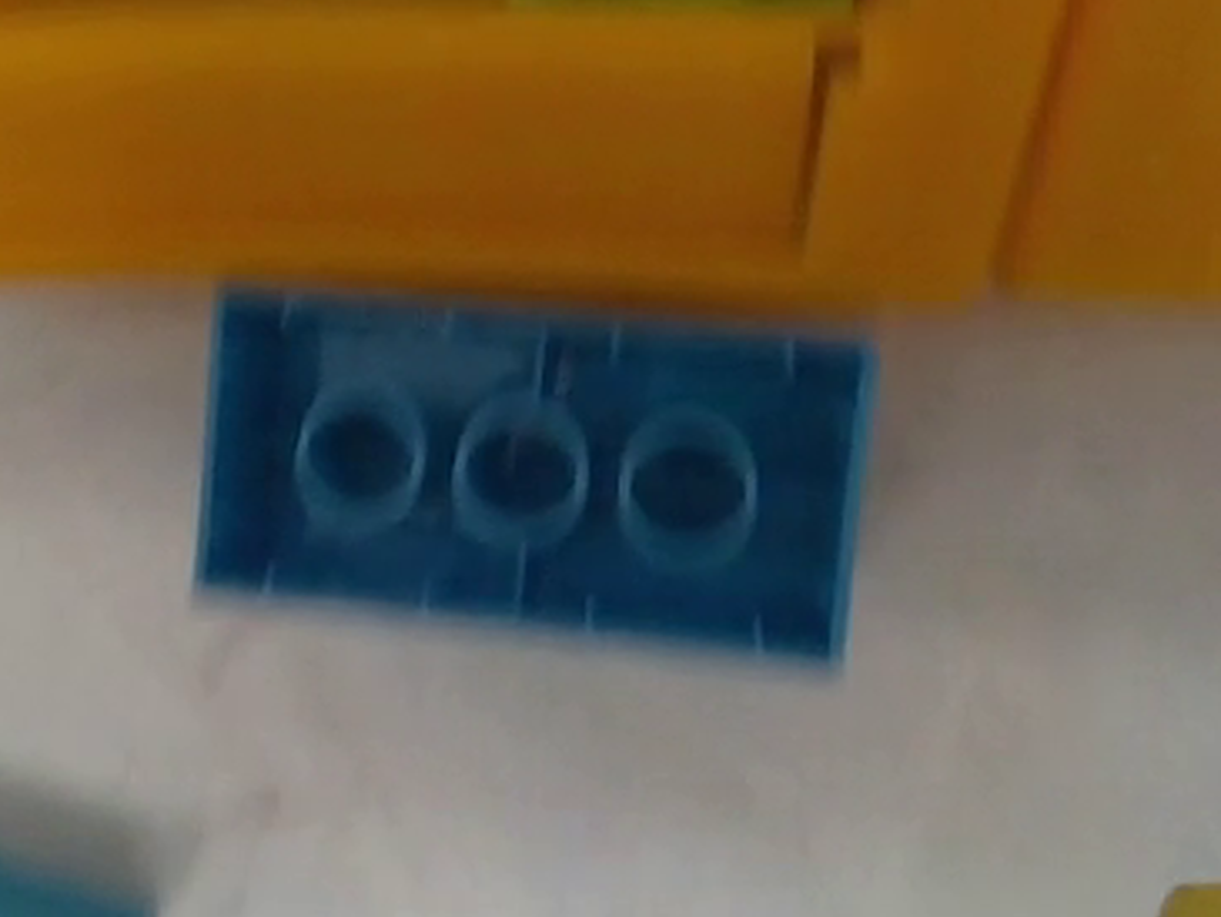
In the real world, how long is the upside-down blue brick in centimetres? -> 6.3 cm.
To pick up the upside-down blue brick, how wide is it across in centimetres? -> 2.9 cm.
Depth to the upside-down blue brick, please. Report lengths in centimetres. -> 12.9 cm.
